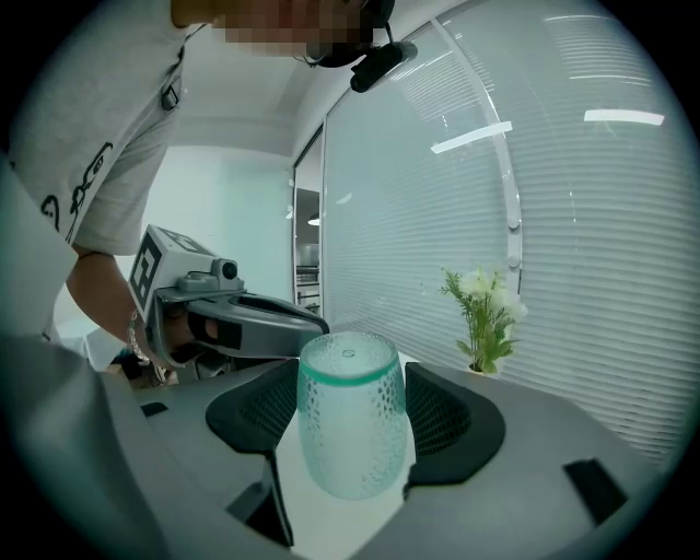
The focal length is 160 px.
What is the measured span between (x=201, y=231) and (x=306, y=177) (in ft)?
4.74

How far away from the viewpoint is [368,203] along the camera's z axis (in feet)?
2.60

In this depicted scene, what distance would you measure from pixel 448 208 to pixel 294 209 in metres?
1.88

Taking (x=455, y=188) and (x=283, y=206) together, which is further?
(x=283, y=206)

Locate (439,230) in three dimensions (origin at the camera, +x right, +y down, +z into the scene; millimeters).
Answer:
(304, -167, 512)

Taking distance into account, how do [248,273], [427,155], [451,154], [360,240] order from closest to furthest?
[451,154] < [427,155] < [360,240] < [248,273]

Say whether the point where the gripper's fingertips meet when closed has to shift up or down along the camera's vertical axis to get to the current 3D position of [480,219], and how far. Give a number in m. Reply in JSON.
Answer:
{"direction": "up", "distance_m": 0.229}

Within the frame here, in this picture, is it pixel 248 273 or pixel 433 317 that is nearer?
pixel 433 317

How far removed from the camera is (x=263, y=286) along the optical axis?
185.1cm

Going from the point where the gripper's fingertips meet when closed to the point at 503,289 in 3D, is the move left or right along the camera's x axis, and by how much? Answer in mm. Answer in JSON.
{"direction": "right", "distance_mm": 269}

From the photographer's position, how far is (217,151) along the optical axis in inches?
55.07

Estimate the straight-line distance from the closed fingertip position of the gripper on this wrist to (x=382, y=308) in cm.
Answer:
67.9

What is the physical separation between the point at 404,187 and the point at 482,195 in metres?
0.31

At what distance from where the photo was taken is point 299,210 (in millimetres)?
1964

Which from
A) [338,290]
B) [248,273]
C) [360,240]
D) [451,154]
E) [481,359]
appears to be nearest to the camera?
[481,359]

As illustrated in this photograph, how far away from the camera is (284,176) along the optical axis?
1.85 meters

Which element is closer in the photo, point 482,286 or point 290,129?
point 482,286

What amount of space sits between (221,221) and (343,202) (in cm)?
155.4

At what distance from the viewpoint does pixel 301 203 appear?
1.97 m

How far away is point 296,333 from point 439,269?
54.4 centimetres

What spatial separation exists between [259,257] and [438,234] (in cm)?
188.1

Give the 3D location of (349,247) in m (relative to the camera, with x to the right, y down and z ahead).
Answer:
(-0.001, -0.182, 0.946)

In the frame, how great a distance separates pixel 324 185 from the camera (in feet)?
3.78

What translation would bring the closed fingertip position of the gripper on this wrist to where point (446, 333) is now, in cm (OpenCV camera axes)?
(33.9, 13.2, 40.0)

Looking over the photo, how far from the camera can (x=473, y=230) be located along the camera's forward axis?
420 millimetres

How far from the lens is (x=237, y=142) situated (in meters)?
1.51

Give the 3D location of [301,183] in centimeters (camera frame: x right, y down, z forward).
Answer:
(-62.9, -125.2, 193.9)
